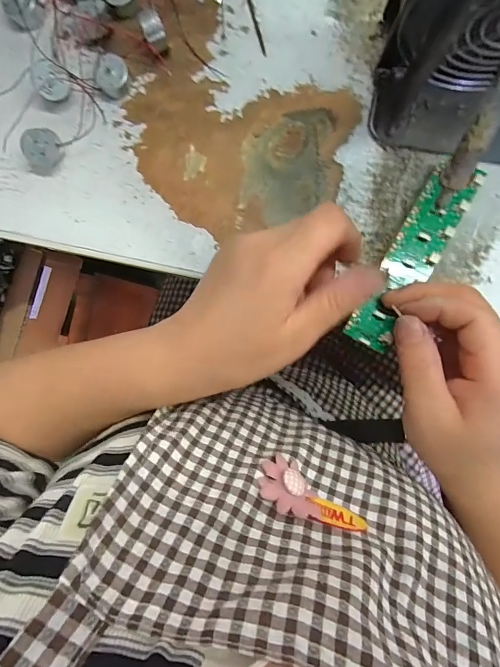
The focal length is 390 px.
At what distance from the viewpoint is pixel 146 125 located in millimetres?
273

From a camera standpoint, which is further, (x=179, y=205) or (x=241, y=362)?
(x=179, y=205)

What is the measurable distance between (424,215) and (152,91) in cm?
20.7

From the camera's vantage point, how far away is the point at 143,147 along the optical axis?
275 millimetres

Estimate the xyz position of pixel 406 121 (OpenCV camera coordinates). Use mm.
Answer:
(106, -145, 262)

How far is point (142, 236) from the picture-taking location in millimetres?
279

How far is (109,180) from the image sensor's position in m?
0.277

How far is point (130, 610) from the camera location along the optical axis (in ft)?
0.494

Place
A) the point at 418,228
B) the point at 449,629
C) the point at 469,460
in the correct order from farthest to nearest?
1. the point at 418,228
2. the point at 469,460
3. the point at 449,629

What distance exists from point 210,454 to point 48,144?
0.233 metres

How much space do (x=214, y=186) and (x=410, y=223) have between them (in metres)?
0.137

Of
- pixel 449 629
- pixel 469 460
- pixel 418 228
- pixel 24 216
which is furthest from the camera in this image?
pixel 24 216

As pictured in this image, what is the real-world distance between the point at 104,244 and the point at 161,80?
0.400 ft

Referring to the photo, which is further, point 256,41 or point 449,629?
point 256,41

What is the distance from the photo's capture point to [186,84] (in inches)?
10.59

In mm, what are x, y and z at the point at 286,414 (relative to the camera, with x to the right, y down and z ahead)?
(26, 58, 276)

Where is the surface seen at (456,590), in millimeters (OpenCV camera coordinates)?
(105, 131, 198)

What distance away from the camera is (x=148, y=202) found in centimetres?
27.7

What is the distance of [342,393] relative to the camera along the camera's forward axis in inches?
16.64

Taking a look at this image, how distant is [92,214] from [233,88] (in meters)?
0.134

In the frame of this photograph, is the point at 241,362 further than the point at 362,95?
No

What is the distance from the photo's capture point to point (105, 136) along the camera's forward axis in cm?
27.4

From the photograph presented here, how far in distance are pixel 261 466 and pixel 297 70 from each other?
263 millimetres
